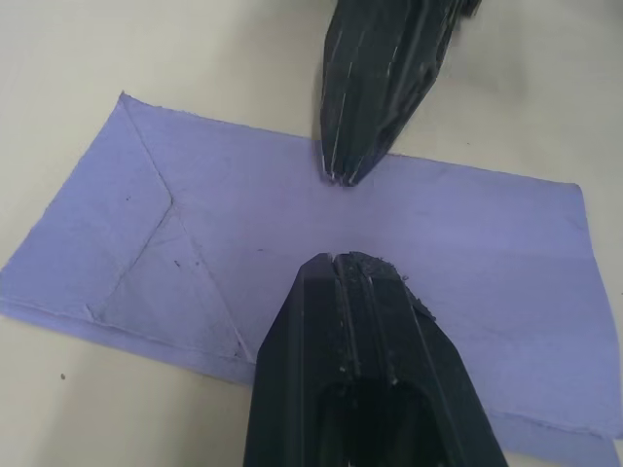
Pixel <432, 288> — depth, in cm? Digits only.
9.6
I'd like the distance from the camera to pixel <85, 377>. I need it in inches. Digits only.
3.4
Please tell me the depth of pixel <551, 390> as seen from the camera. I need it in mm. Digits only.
83
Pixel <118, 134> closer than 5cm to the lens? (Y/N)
N
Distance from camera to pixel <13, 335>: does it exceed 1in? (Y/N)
Y
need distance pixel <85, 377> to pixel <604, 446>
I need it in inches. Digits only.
4.4
